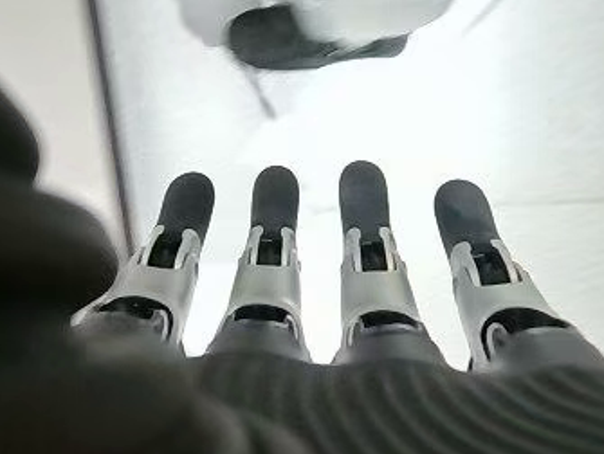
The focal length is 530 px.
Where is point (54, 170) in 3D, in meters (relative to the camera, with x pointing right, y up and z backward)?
(-0.187, 0.044, -0.393)

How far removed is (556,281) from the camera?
58.3 centimetres

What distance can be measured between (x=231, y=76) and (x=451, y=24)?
22.2cm

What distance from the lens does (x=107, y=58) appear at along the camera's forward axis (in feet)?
1.586

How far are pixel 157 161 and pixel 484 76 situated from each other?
1.121ft

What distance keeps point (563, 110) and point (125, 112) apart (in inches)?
17.24

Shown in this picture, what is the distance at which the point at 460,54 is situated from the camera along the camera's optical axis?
524 mm

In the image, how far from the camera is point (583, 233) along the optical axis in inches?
22.38

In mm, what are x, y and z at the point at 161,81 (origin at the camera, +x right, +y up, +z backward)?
(-145, 150, -533)

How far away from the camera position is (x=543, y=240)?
1.875ft

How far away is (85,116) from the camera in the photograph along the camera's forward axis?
442 millimetres

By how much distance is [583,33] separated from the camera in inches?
20.40

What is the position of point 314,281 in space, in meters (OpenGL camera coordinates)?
(0.013, -0.058, -0.592)

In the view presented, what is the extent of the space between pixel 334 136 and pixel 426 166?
99 millimetres

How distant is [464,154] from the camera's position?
1.802 feet

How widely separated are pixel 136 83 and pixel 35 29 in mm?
165

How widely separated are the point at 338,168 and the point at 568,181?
0.231 m

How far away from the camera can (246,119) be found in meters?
0.544
